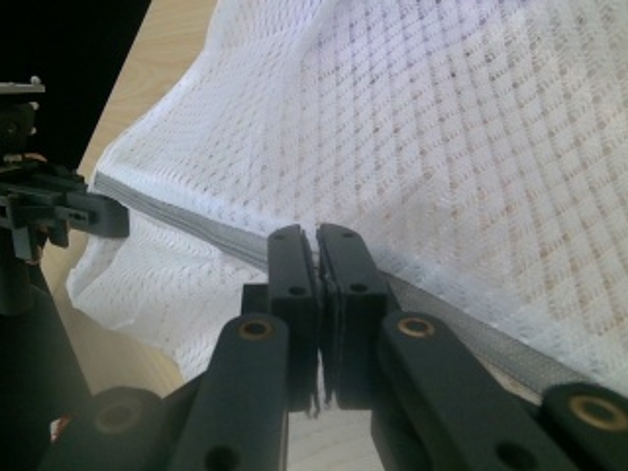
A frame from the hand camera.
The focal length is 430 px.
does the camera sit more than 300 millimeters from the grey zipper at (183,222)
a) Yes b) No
b
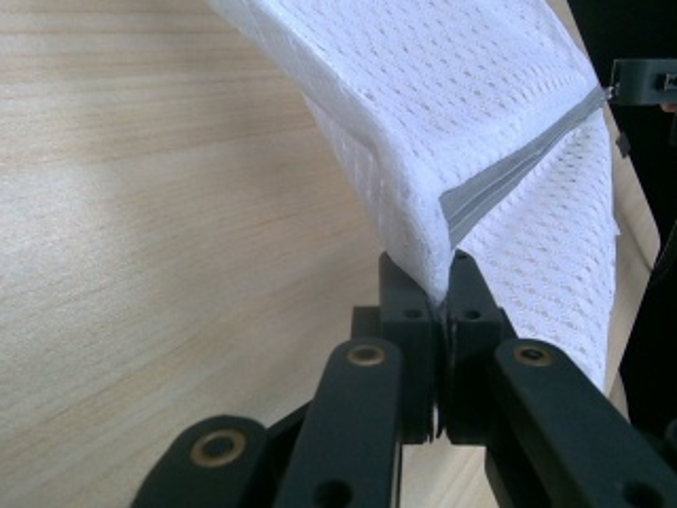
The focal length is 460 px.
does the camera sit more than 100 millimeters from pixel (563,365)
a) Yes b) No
b
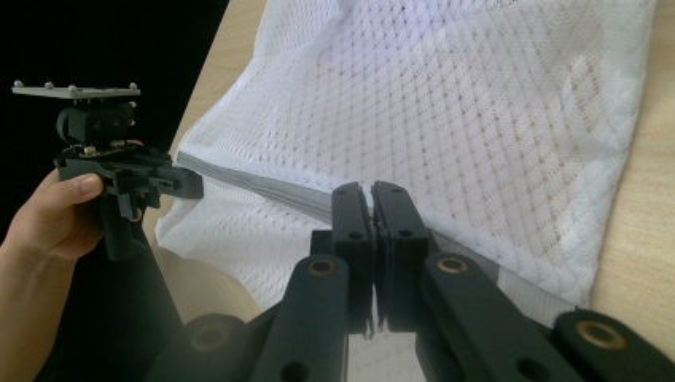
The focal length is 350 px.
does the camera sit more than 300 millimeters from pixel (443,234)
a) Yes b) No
b
